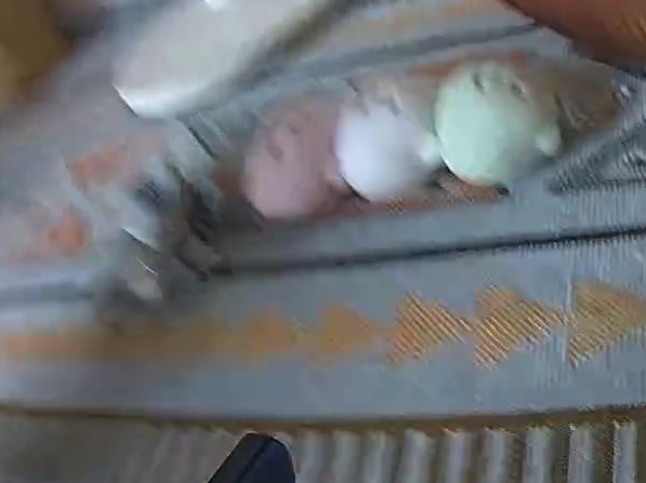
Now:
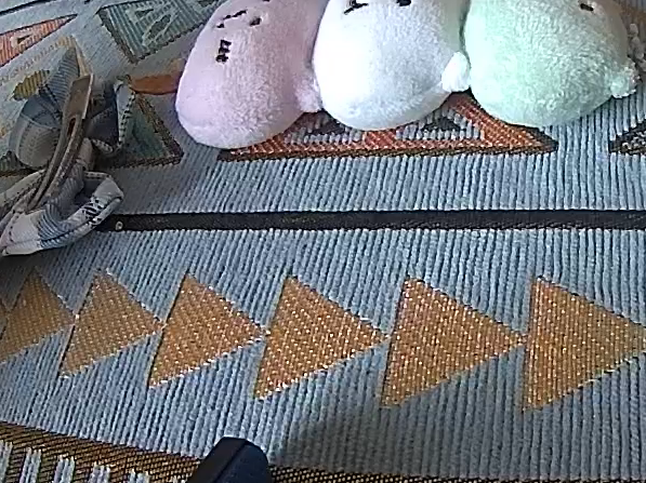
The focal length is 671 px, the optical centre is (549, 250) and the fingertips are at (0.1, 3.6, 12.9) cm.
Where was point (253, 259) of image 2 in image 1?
[303, 289]
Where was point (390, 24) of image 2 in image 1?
[383, 123]
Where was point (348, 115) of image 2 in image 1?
[364, 188]
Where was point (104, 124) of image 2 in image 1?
[198, 209]
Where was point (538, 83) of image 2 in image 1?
[488, 153]
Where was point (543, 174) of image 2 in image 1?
[499, 215]
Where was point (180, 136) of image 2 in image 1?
[253, 212]
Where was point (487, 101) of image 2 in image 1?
[457, 168]
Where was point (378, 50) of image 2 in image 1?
[376, 143]
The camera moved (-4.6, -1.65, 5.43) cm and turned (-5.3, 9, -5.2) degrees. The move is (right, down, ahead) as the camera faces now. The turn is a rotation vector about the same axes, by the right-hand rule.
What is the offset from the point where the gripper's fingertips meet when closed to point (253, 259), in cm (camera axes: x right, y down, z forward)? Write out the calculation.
In image 1: (303, 289)
Lens distortion: significant, but it mostly cancels in the depth
Without the rotation = (303, 289) rotated by (5.3, -9, 5.2) degrees = (175, 198)
Parallax in x = 175 - 253 = -78 px
Pixels from centre = 175 - 549 = -374 px
Depth = (focal length · move right - pixels from centre · move ahead) / parallax = (671 · (-4.6) - (-374) · 5.43) / (-78) = (-3086.6 - (-2030.82)) / (-78) = -1055.78 / (-78) = 13.5 cm
Right of the camera ≈ -6.4 cm
Down from the camera ≈ 0.2 cm
Offset = (right, down, depth) - fingertips = (-6.4, 0.2, 13.5) - (0.1, 3.6, 12.9) = (-6.5, -3.4, 0.6) cm
Would closing now pinch that exact spot? no
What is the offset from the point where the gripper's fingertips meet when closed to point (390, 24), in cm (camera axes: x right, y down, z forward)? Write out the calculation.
In image 1: (383, 123)
Lens distortion: significant, but it mostly cancels in the depth
Without the rotation = (383, 123) rotated by (5.3, -9, 5.2) degrees = (277, 28)
Parallax in x = 277 - 390 = -113 px
Pixels from centre = 277 - 549 = -272 px
Depth = (focal length · move right - pixels from centre · move ahead) / parallax = (671 · (-4.6) - (-272) · 5.43) / (-113) = (-3086.6 - (-1476.96)) / (-113) = -1609.64 / (-113) = 14.2 cm
Right of the camera ≈ -3.6 cm
Down from the camera ≈ -5.1 cm
Offset = (right, down, depth) - fingertips = (-3.6, -5.1, 14.2) - (0.1, 3.6, 12.9) = (-3.7, -8.7, 1.3) cm
Would closing now pinch that exact spot? no
